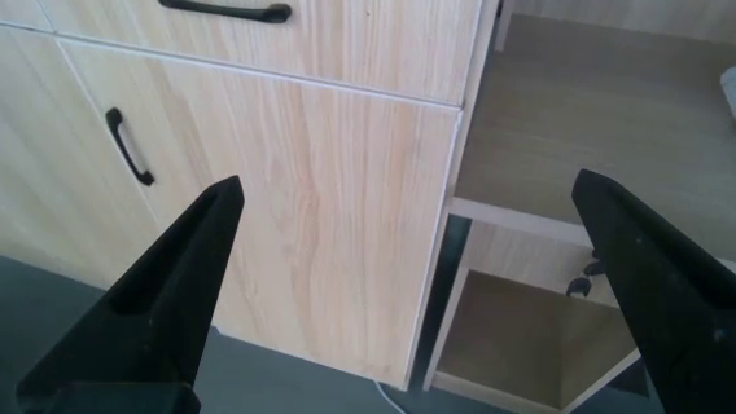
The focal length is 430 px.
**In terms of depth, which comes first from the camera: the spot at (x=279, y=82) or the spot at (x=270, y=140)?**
the spot at (x=279, y=82)

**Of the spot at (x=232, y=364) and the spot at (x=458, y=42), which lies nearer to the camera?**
the spot at (x=458, y=42)

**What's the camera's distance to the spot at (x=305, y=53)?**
about 16.0 inches

